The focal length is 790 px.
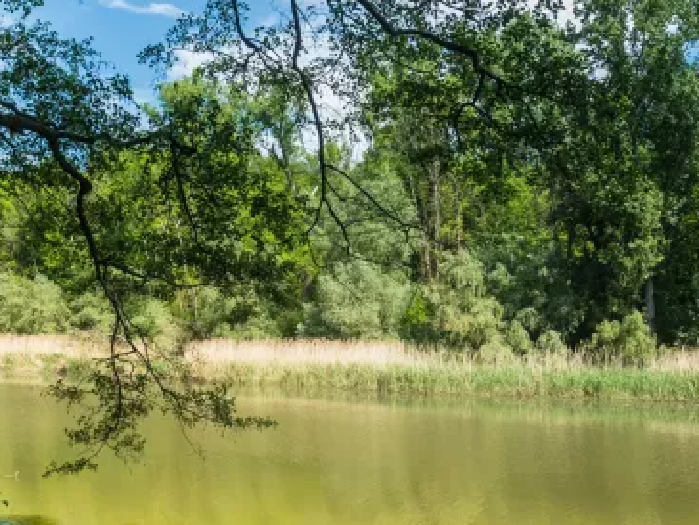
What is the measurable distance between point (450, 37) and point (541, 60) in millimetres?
667

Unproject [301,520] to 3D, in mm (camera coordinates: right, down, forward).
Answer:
(-630, 3160, 9646)

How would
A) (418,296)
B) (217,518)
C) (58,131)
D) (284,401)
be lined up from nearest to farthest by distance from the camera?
(58,131), (217,518), (284,401), (418,296)

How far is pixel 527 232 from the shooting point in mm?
27379

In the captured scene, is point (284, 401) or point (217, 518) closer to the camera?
point (217, 518)

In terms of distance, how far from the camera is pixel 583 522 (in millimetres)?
10077

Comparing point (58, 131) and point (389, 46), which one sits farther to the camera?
point (389, 46)

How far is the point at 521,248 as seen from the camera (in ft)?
89.3

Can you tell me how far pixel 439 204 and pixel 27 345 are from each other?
14870mm

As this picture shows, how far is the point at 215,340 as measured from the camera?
21954 millimetres

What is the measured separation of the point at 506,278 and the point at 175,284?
20653mm

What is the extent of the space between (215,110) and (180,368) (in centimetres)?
213

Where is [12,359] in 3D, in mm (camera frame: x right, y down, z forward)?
(-11017, 3138, 23995)

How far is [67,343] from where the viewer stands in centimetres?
2017

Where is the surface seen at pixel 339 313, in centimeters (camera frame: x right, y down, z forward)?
(-51, 165, 2583)

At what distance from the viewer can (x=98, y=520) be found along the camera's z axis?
9015mm

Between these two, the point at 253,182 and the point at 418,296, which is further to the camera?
the point at 418,296

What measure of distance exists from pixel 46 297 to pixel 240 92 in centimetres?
1525

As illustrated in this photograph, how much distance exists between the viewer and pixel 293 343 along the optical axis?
22770mm

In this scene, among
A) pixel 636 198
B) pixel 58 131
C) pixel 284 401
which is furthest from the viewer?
pixel 284 401

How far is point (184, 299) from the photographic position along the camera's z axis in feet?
26.3

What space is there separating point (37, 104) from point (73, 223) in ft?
3.42

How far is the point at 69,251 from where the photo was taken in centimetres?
673
